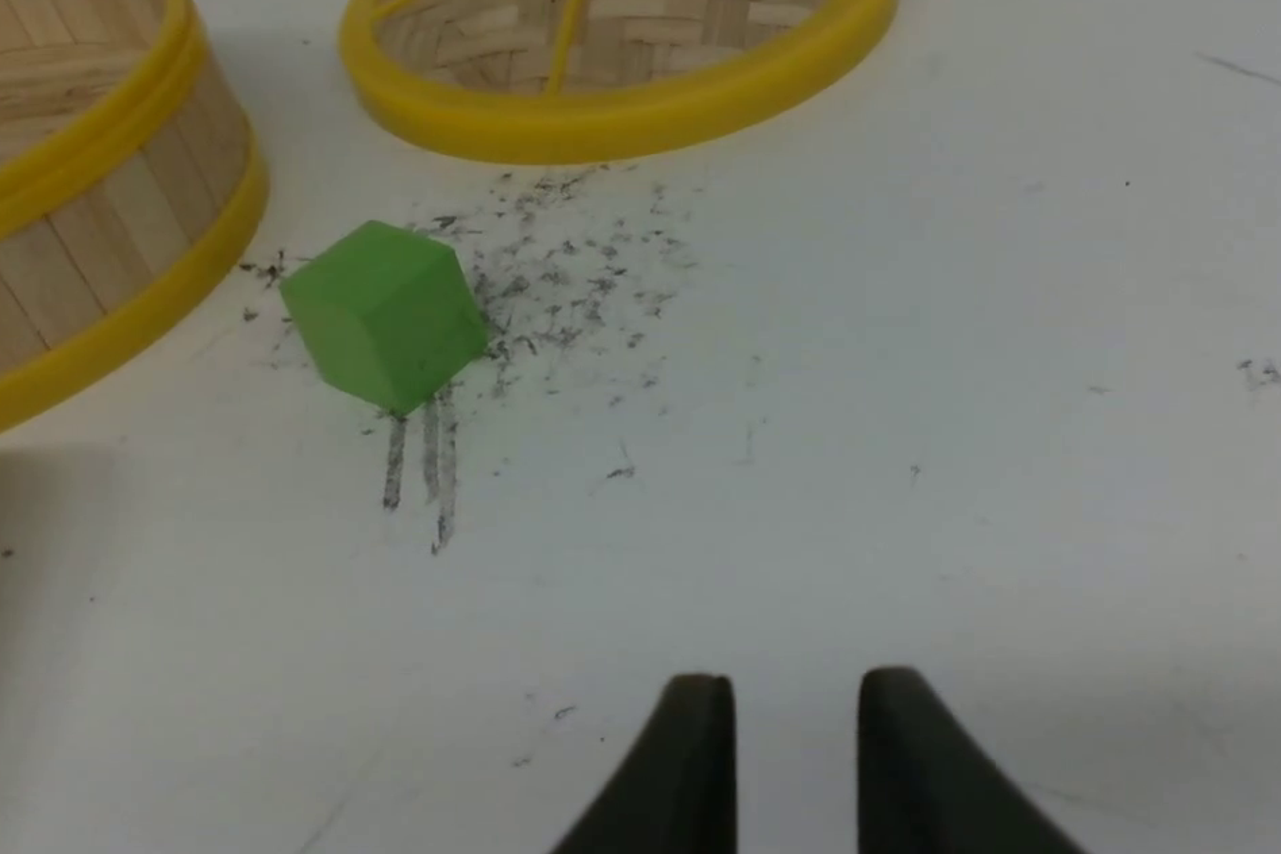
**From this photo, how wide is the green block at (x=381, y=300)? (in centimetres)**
My estimate is 5.0cm.

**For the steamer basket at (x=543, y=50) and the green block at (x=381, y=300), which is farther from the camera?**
The steamer basket, I'd say.

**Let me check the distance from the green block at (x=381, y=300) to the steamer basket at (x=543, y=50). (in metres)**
Somewhere around 0.159m.

